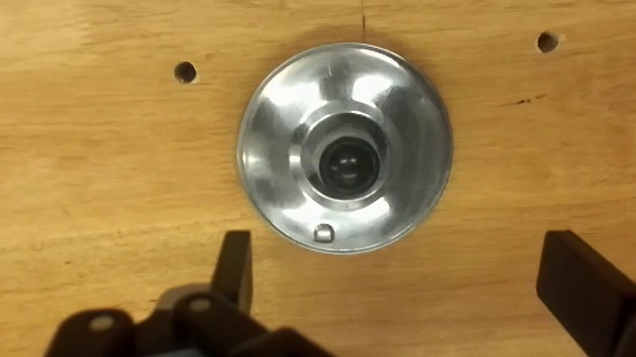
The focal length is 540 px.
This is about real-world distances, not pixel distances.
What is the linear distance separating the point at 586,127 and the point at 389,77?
97mm

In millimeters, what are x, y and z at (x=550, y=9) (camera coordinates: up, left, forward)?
(73, -100, 238)

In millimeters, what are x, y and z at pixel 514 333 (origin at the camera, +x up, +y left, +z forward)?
(-79, -99, 275)

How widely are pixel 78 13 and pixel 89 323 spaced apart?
0.574ft

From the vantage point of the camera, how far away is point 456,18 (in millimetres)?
238

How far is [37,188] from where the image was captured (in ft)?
0.82

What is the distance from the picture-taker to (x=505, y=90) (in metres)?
0.25

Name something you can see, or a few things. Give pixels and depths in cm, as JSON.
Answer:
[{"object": "lid", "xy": [345, 149], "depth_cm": 22.3}]

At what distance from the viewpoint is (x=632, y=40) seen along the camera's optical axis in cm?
24.2

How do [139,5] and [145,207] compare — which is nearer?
[139,5]

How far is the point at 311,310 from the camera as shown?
0.27 metres

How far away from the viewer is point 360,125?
0.23 m

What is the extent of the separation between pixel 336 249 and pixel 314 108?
0.221 ft

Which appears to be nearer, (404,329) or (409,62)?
(409,62)

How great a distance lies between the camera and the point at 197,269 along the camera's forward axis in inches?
10.30

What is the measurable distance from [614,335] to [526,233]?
138 millimetres

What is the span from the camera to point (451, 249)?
0.865ft

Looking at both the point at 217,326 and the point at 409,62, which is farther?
the point at 409,62
